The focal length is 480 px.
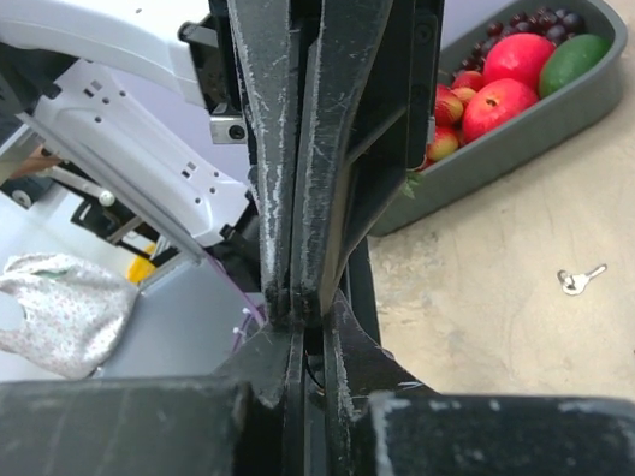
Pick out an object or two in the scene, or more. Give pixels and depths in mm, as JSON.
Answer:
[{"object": "small silver key", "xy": [581, 279], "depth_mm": 358}, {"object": "bowl", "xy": [527, 140], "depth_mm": 454}]

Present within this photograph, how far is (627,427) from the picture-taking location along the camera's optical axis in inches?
1.24

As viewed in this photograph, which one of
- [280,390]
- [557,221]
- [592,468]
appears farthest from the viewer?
[557,221]

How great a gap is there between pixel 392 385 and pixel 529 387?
302 millimetres

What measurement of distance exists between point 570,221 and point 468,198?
0.122 meters

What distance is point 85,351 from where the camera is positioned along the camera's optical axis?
833 mm

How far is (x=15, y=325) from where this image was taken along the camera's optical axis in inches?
31.48

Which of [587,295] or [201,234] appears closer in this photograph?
[587,295]

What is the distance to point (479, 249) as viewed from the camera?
0.449 m

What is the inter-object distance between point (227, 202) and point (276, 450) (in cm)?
42.9

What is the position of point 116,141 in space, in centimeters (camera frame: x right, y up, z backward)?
(-17.6, 8.5, -41.3)

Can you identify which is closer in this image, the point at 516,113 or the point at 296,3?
the point at 296,3

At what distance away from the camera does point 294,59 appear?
4.26 inches

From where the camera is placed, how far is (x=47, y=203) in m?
2.547

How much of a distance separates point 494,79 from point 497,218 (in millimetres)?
155

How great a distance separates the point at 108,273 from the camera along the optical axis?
911 mm

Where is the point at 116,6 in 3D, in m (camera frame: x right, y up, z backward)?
(-0.119, 0.137, -0.279)

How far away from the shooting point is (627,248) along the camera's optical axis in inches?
13.83
